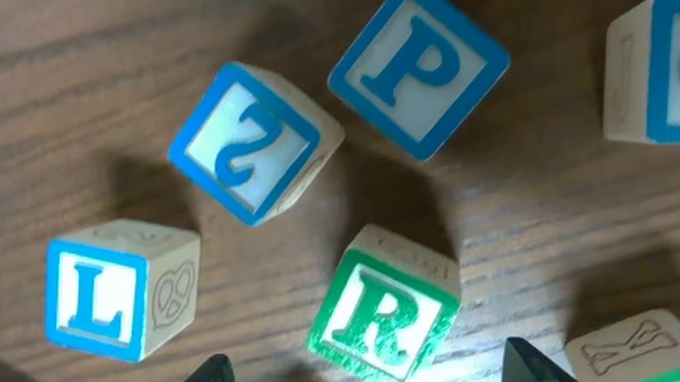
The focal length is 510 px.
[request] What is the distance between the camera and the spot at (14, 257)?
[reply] approximately 177 mm
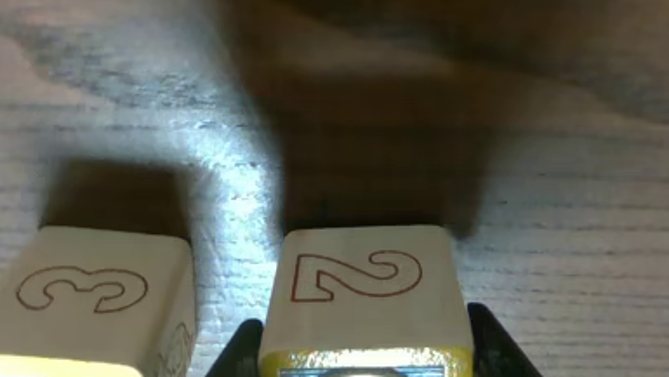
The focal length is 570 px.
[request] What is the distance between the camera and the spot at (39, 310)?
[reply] approximately 91 mm
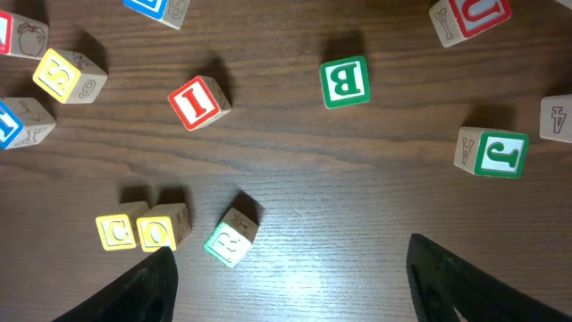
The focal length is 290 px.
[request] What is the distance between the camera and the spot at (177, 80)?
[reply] approximately 234 mm
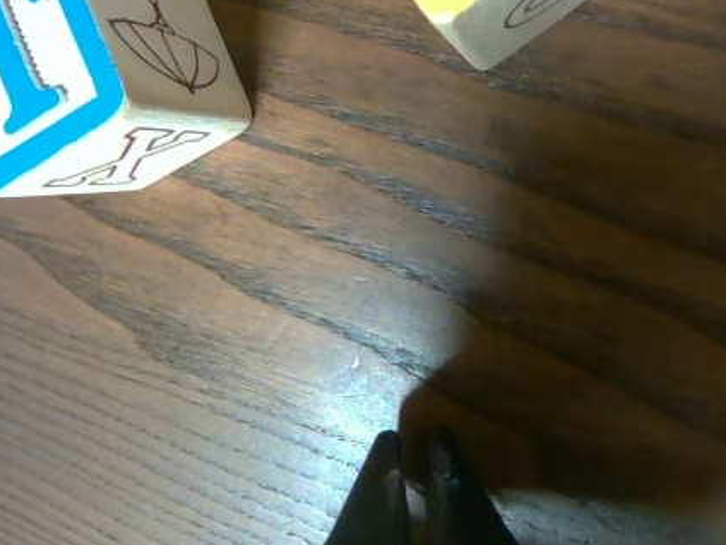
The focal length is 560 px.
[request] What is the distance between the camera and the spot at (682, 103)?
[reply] approximately 74 mm
